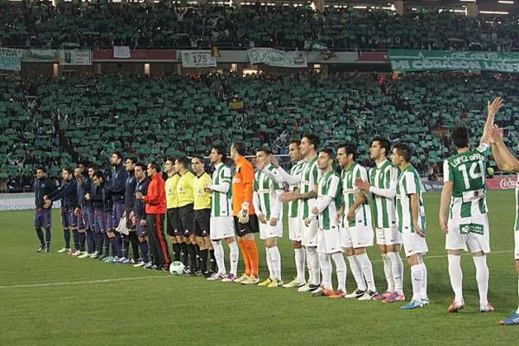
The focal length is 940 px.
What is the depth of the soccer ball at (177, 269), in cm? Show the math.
Endpoints: (169, 267), (185, 267)
Real size ≈ 31.7 cm
Size in the image = 185 - 169 = 16 px
Depth = focal length × real size / size in the image = 940 × 31.7 / 16 = 1862.4 cm
